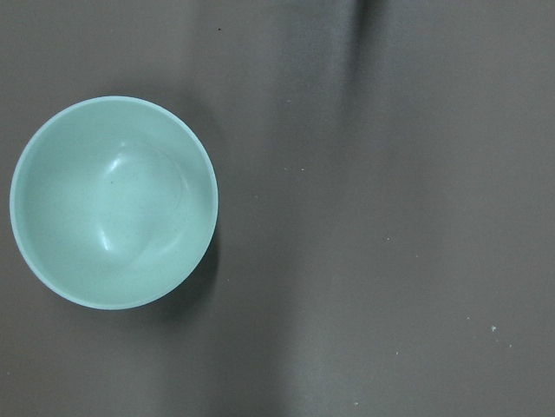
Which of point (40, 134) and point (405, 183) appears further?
point (405, 183)

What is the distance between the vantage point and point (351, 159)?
0.298 meters

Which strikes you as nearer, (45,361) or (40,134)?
(40,134)

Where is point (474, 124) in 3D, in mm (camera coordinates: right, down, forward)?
(145, -61, 295)

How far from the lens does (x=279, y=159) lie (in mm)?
301

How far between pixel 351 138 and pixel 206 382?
8.33 inches

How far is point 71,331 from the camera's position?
0.997ft

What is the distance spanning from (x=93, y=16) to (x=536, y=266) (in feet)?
1.259

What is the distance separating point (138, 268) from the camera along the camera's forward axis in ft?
0.948

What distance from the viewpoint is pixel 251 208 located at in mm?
301

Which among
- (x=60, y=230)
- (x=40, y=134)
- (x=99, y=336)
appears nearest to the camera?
(x=40, y=134)

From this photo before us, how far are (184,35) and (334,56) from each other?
0.116m

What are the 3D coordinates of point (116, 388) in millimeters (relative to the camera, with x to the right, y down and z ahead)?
(-121, 136, 300)

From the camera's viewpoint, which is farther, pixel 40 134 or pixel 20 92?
pixel 20 92

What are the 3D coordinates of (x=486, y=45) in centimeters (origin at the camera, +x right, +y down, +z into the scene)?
(15.4, -11.9, 29.6)

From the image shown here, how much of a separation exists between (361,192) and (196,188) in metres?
0.121

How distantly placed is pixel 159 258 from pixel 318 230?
11.9 centimetres

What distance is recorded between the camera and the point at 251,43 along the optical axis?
303 millimetres

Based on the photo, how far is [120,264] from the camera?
29.0cm

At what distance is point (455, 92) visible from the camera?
0.296m

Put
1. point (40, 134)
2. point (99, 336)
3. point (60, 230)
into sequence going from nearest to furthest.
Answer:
point (40, 134), point (60, 230), point (99, 336)

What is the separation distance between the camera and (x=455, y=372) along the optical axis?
29.2cm

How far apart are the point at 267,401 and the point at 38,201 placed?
0.214m
